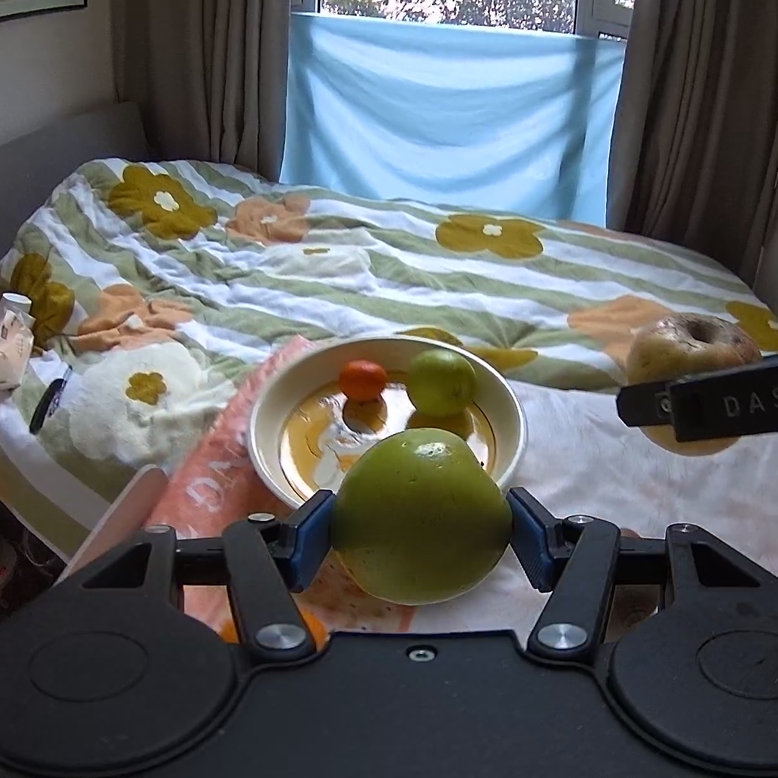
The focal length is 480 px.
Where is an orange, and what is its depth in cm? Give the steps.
Position in the image: (362, 378)
Edges: (339, 375), (385, 386)
Span in pixels = √((385 - 339)² + (386 - 375)²) = 47 px
True span ≈ 3.8 cm
Depth = focal length × true span / span in pixels = 480 × 3.8 / 47 = 38.8 cm
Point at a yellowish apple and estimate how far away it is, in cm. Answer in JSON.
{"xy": [681, 343], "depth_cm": 18.9}
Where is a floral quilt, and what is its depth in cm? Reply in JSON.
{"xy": [163, 280], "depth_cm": 94.4}
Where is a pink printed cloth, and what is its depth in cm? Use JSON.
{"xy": [216, 488], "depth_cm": 32.3}
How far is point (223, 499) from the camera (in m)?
0.319
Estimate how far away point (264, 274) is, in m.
0.997
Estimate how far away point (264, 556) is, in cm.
8.8
